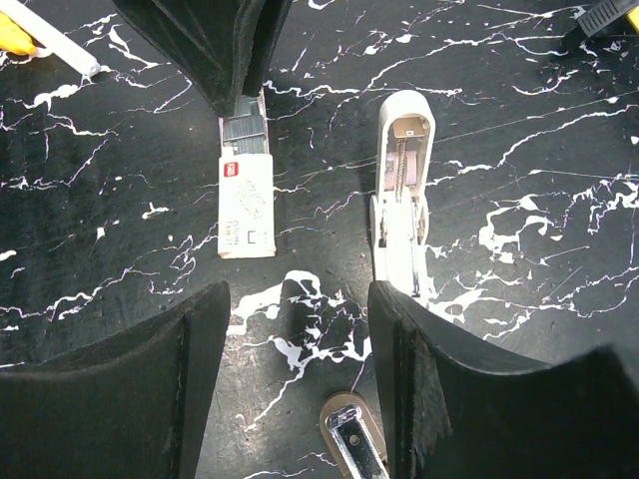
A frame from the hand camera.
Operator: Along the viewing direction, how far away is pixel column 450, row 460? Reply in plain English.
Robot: Roughly 0.072 metres from the viewpoint.
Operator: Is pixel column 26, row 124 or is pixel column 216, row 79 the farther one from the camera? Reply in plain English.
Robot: I'd go with pixel column 26, row 124.
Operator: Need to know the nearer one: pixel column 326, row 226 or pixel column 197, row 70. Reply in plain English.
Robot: Should be pixel column 197, row 70.
